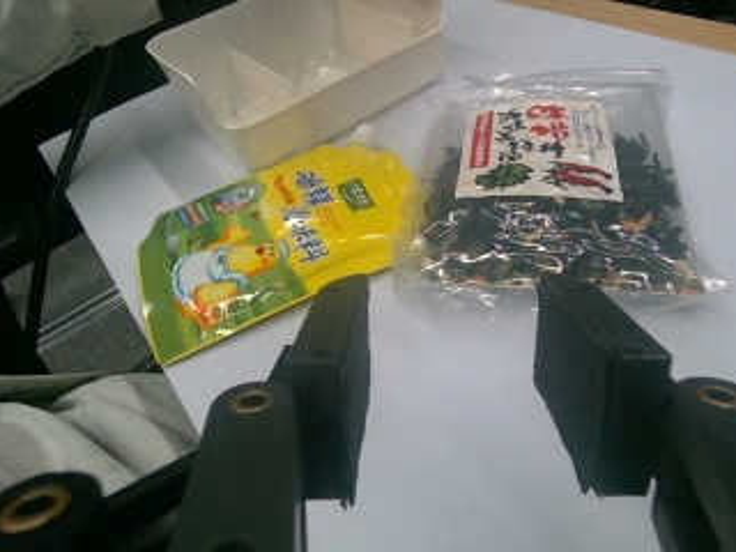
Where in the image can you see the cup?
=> I don't see any cup in this image.
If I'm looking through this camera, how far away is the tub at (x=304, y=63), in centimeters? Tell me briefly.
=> Close to 52.7cm.
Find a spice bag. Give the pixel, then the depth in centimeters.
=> (x=555, y=192), 29.2cm
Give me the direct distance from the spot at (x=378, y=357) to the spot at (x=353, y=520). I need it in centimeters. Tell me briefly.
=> The distance is about 8.6cm.
